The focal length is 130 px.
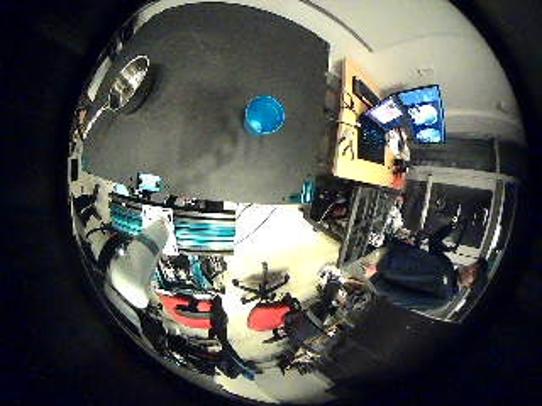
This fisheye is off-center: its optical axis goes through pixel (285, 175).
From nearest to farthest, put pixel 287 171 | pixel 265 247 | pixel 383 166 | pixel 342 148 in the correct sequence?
1. pixel 287 171
2. pixel 342 148
3. pixel 383 166
4. pixel 265 247

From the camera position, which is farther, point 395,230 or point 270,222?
point 270,222

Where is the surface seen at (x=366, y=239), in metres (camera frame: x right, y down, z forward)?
(0.430, 0.389, 0.631)

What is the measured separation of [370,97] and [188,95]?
3.075ft

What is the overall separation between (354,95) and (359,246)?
851mm

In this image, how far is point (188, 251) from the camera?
14.18 inches

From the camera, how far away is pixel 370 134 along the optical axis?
69.1 centimetres

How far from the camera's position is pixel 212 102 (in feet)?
1.026

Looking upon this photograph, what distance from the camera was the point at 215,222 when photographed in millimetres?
411

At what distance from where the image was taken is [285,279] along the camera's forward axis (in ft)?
4.573

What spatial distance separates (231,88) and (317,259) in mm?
2163

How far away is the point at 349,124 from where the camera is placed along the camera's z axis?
1.936 feet

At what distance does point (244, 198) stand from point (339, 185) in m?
1.308

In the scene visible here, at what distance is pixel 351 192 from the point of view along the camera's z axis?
1.470 metres

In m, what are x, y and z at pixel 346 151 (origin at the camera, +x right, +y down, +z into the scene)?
(0.259, -0.103, 0.592)

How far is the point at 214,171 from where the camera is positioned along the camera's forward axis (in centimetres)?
33.1

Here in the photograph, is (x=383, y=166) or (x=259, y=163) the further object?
(x=383, y=166)
